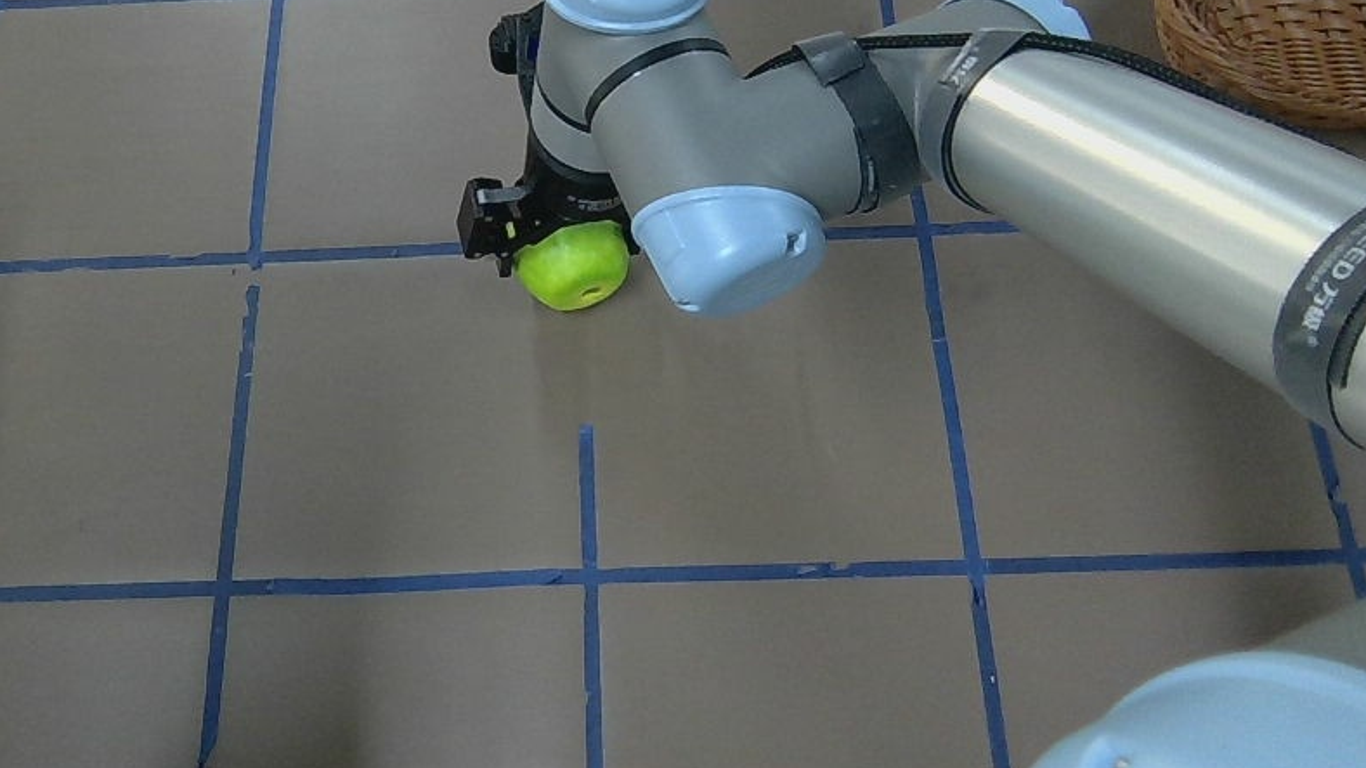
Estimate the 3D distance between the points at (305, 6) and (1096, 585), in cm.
72.1
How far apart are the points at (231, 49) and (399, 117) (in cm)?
15.7
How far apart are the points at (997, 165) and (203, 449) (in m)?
0.57
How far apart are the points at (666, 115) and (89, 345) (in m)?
0.53
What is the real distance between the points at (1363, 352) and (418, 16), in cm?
76.5
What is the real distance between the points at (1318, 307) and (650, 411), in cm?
52.0
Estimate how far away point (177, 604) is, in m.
0.80
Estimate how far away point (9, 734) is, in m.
0.77
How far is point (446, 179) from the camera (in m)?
0.91
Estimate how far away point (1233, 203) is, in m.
0.38
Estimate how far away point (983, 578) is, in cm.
77.3
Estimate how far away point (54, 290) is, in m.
0.90
